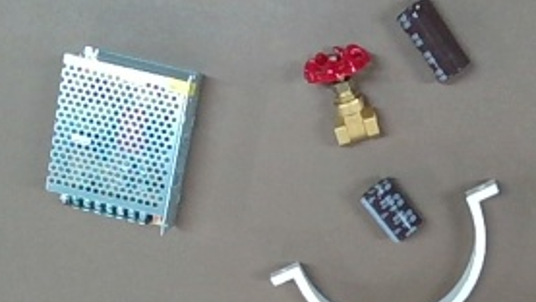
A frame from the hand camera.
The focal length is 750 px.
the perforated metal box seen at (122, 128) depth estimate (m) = 0.590
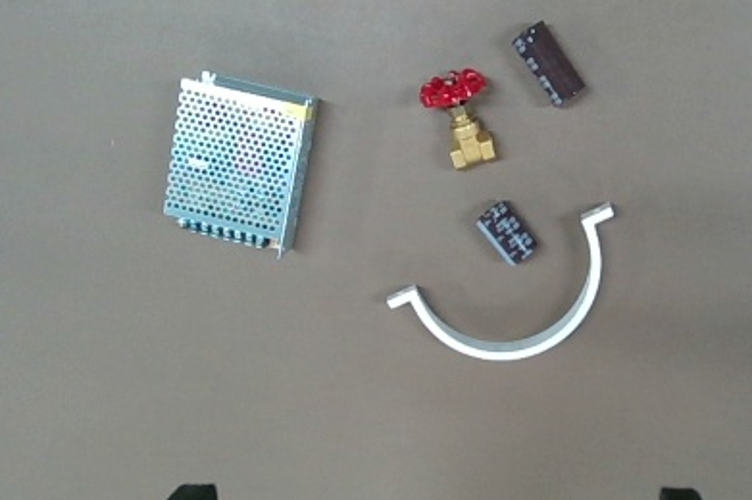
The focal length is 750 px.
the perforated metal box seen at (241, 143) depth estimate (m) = 0.587
